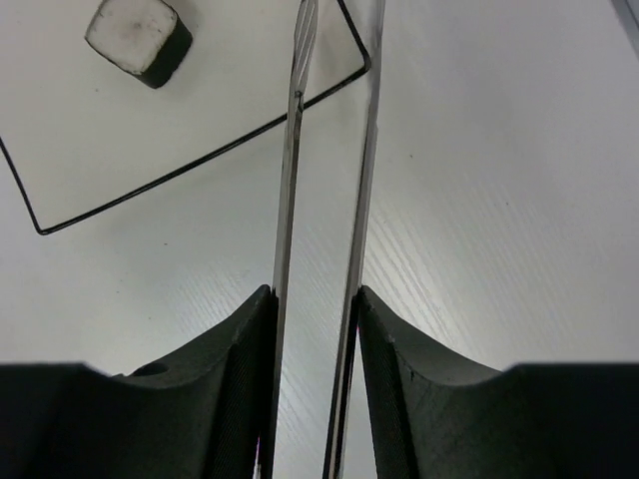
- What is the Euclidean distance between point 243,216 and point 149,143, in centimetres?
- 6.9cm.
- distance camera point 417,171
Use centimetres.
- 23.1cm.
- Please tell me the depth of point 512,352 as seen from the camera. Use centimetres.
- 24.0cm.
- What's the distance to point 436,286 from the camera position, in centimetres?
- 23.7cm.
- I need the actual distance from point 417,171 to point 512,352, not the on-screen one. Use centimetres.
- 12.7cm.
